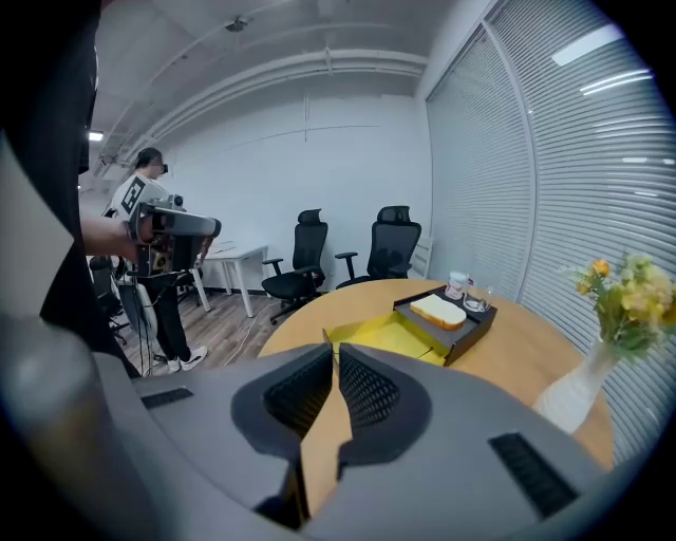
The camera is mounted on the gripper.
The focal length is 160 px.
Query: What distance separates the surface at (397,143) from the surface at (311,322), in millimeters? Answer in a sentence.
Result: The surface at (397,143) and the surface at (311,322) sit about 2012 millimeters from each other.
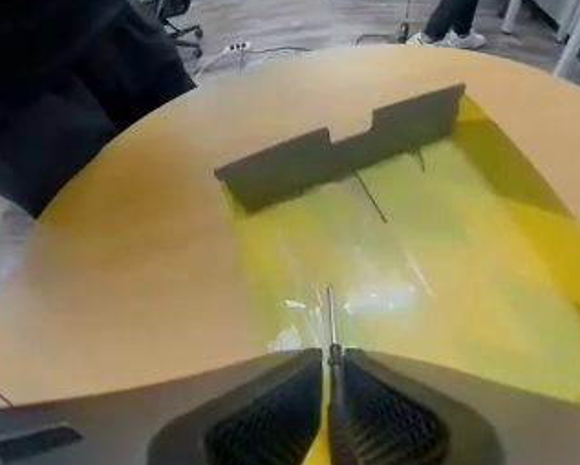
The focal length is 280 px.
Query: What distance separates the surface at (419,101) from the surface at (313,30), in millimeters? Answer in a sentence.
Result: The surface at (419,101) and the surface at (313,30) sit about 1947 millimeters from each other.
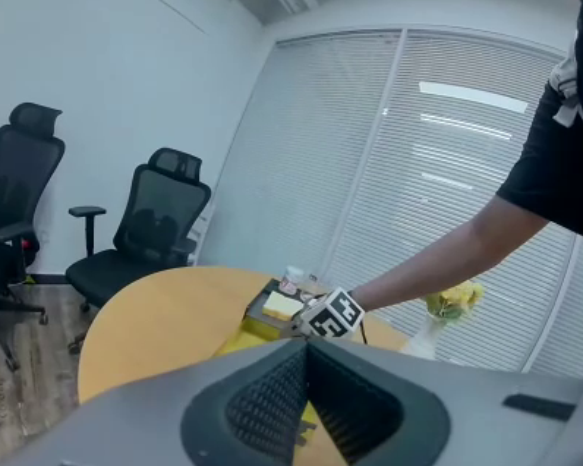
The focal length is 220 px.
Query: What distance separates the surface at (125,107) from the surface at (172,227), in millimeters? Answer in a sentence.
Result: The surface at (125,107) and the surface at (172,227) sit about 879 millimeters from each other.
